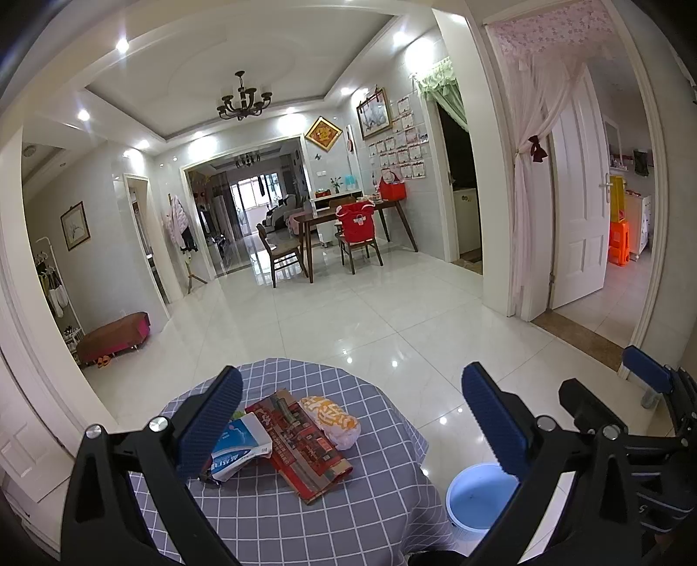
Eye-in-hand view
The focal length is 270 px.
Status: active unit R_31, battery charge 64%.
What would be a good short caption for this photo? Gripper's view of a bright, tiled home
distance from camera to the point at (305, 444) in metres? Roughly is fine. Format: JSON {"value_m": 0.3}
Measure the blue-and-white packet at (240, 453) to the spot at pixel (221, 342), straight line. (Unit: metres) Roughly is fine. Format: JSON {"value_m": 2.1}
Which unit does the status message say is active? The active unit is R_31.
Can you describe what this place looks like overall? It's a bright home interior with shiny pale floor tiles, recessed ceiling lights and a dark chandelier. A wooden table with chairs stands toward the back, and several doorways lead to other rooms. In the foreground, a few items lie on a surface covered with a checked grey cloth, between dark gripper parts.
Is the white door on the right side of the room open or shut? The white door on the right is standing open.
